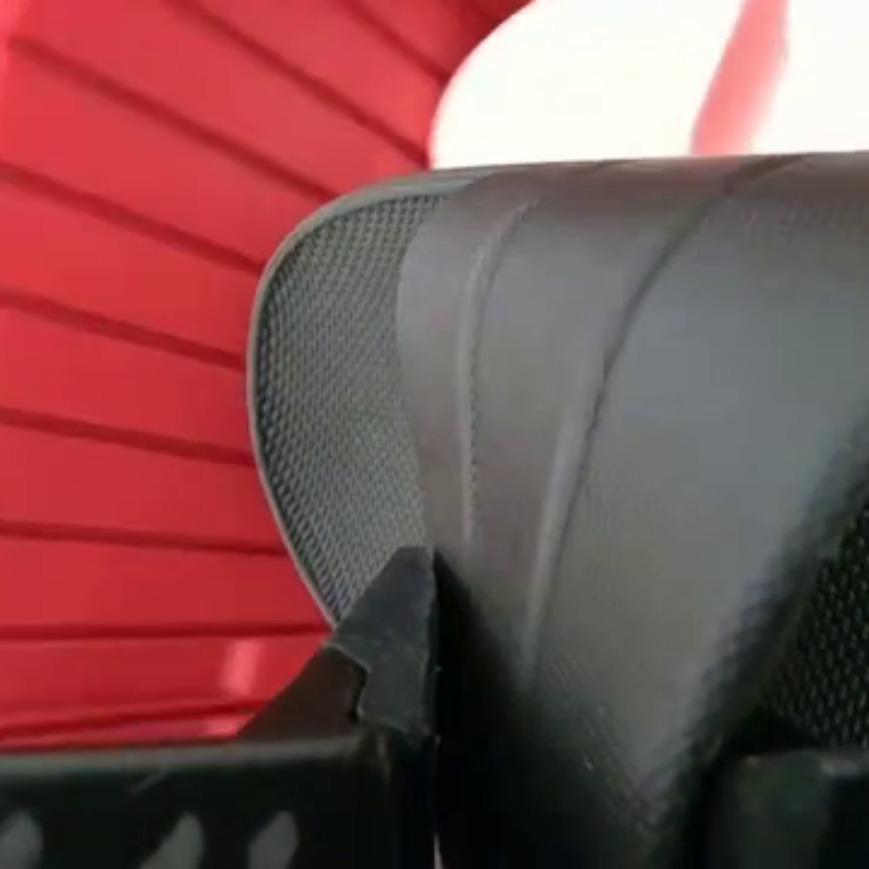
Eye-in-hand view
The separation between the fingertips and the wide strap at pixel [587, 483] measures 0.04 m.
